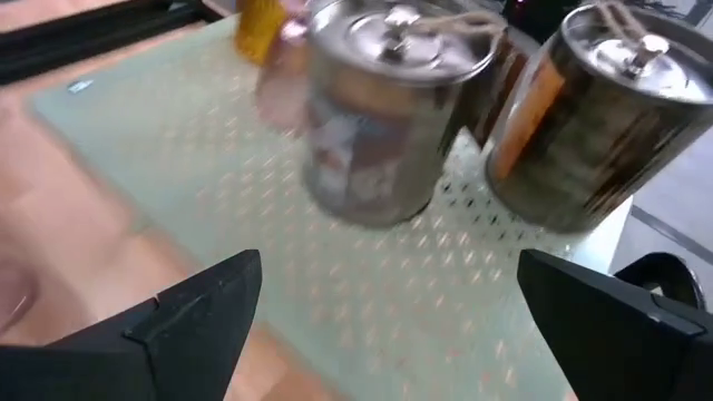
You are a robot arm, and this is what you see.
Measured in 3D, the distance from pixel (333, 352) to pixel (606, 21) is 19.1 centimeters.
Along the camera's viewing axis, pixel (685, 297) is 31.5 centimeters out.
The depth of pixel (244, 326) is 9.3 centimeters.
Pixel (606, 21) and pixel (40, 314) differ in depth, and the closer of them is pixel (606, 21).
